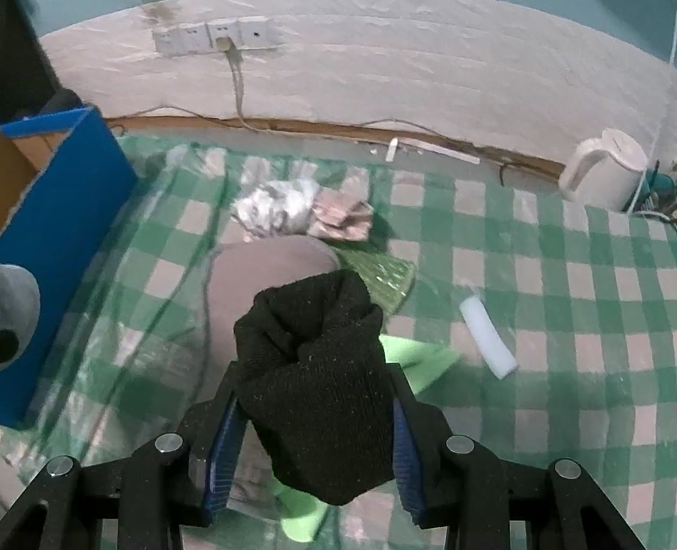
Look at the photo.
is the point at (304,221) more distant from the lens than the point at (285,336)
Write 1 for yes and 0 for no. Answer: 1
Guess how far the point at (239,370) is from the lens. Measure in centimeters. Spell it out. Answer: Ten centimetres
Compared with the point at (512,478), is the point at (604,284) closer to the camera? Write 1 for yes and 0 for no. Answer: 0
Is the point at (173,191) nearer than 15 centimetres to the camera or not? Write 1 for yes and 0 for no. Answer: 0
